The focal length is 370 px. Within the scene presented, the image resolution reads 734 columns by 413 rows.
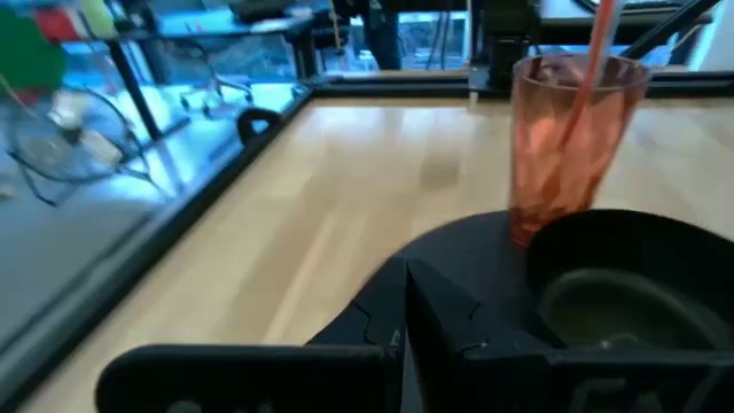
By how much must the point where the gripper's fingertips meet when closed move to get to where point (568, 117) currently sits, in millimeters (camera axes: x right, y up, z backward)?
(130, 85, -152)

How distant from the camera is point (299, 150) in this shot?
22.70 inches

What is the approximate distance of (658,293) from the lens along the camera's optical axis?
0.294 meters

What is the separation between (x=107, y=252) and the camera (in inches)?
71.30

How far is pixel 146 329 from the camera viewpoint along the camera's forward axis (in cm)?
31.9

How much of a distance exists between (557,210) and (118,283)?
0.403 metres

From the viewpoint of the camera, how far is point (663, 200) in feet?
1.315

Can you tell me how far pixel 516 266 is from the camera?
1.108 feet

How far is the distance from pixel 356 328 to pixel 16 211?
2997 mm

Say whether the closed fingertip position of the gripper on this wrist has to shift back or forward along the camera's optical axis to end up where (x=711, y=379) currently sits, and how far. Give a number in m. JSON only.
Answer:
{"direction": "back", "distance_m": 0.075}

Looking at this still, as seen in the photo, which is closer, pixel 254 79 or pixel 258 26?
pixel 258 26

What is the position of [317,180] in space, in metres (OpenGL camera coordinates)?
(-0.072, 0.040, -0.501)

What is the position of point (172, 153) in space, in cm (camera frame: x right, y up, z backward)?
(-143.1, 41.3, -267.0)

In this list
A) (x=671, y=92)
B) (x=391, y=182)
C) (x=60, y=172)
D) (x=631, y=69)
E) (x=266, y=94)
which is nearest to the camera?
(x=631, y=69)

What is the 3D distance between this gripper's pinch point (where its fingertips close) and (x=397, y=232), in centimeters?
28.9

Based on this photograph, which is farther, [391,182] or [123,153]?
[123,153]

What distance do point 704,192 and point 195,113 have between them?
349.9cm

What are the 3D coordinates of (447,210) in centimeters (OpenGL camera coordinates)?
(8.8, 0.0, -42.1)

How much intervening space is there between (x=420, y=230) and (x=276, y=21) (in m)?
1.997

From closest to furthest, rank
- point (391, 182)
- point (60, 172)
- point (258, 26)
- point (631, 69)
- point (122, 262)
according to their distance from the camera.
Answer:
point (631, 69), point (122, 262), point (391, 182), point (258, 26), point (60, 172)

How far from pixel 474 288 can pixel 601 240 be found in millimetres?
111

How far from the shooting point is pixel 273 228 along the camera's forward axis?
422 millimetres

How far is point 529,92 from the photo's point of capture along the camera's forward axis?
0.894 feet

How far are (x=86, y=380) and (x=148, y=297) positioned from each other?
8.1cm

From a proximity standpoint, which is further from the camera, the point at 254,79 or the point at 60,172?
the point at 254,79

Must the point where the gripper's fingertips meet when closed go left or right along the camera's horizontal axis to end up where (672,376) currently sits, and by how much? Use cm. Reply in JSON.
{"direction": "right", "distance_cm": 1.8}

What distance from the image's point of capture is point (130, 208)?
2.120 metres
